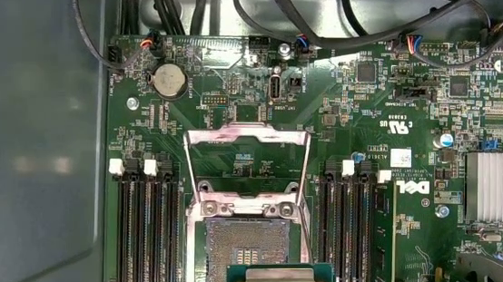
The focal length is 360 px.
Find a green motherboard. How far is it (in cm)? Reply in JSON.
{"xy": [361, 138], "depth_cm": 22.3}
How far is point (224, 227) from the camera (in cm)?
22.0
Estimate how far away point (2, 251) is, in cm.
13.9
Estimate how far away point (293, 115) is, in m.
0.22
